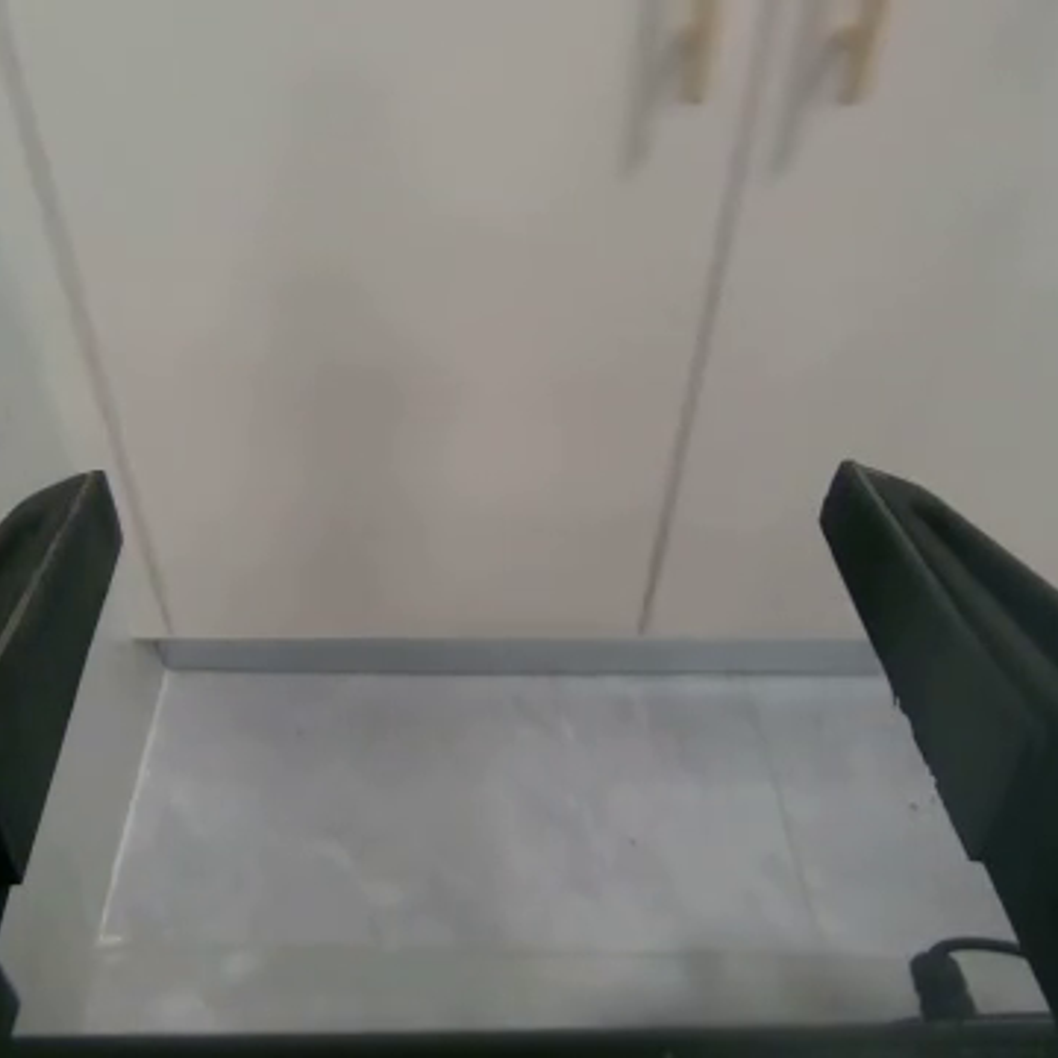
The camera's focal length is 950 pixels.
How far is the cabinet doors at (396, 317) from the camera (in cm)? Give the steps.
Real span ≈ 39.3 cm
Edges: (92, 317), (703, 317)
Span in pixels = 703 - 92 = 611 px
Distance = focal length × real span / span in pixels = 950 × 39.3 / 611 = 61.1 cm
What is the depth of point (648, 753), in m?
0.874
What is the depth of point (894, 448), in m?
0.676
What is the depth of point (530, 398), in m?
0.651
